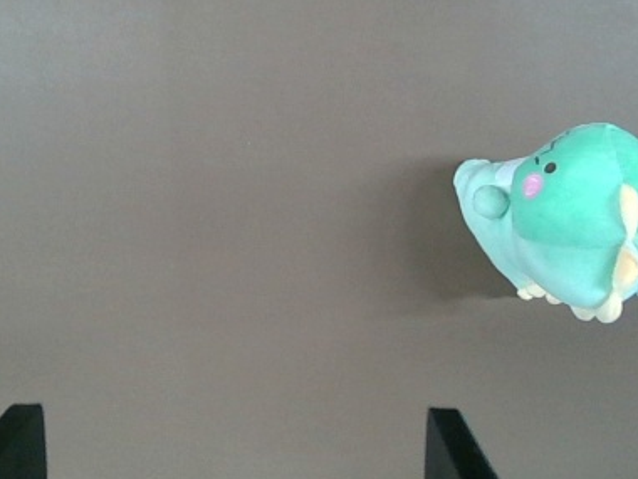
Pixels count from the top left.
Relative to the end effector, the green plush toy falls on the right.
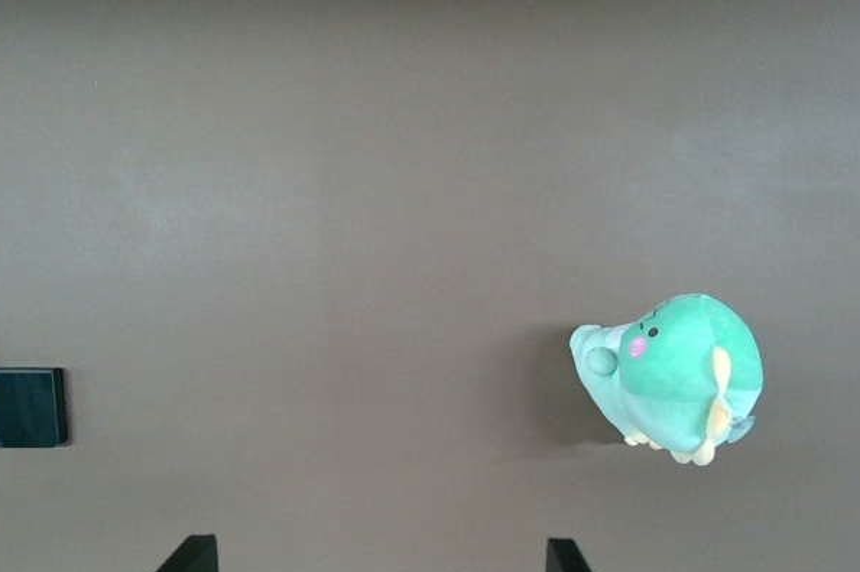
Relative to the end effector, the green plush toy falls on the right.
